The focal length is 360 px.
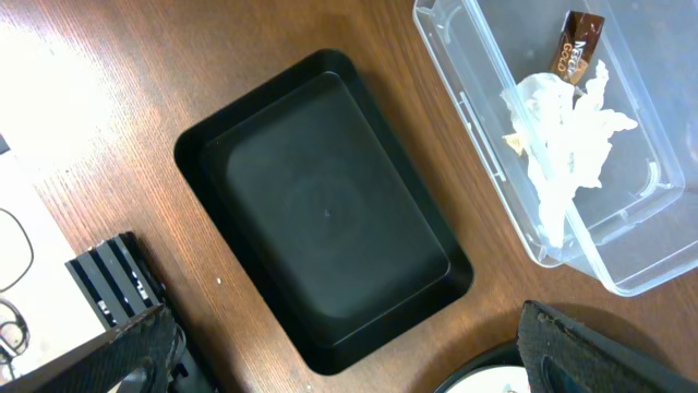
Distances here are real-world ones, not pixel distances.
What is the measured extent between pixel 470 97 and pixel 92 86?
0.383m

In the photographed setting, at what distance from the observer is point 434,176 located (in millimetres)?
377

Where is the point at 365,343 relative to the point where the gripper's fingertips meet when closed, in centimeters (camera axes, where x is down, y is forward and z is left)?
(11.8, 27.2, -1.7)

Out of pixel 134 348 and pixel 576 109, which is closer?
pixel 134 348

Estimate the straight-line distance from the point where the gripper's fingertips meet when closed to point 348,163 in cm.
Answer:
28.1

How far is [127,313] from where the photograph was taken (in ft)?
1.139

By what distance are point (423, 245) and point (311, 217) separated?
0.402 feet

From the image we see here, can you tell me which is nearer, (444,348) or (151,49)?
(151,49)

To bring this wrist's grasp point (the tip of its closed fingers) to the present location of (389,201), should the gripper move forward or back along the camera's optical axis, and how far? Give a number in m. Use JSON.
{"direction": "forward", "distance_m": 0.278}

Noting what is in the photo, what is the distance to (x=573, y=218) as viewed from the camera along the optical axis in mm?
285

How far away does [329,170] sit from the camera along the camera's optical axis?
0.367 meters

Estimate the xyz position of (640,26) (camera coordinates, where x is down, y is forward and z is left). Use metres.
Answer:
(-0.175, 0.358, -0.296)

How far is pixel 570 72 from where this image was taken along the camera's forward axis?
35.4 cm

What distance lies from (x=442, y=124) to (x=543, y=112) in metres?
0.095

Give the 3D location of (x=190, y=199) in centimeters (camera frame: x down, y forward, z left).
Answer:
(0.2, 36.1, 16.4)

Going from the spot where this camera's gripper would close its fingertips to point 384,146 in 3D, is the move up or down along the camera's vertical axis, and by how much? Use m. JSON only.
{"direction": "up", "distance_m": 0.086}

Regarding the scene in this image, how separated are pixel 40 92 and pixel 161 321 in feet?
1.280

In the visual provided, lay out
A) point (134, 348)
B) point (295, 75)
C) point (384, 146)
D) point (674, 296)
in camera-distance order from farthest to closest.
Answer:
point (674, 296), point (384, 146), point (295, 75), point (134, 348)

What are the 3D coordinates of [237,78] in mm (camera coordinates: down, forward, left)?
(-121, 357, 115)

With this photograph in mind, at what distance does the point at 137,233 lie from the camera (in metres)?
0.360

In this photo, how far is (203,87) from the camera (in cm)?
35.6

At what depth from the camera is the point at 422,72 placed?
369 millimetres

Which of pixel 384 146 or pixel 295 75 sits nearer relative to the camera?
pixel 295 75

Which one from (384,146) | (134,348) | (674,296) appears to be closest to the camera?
(134,348)

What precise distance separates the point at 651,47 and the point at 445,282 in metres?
0.319

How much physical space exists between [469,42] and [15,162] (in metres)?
0.468

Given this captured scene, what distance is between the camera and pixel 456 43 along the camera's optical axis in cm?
36.4
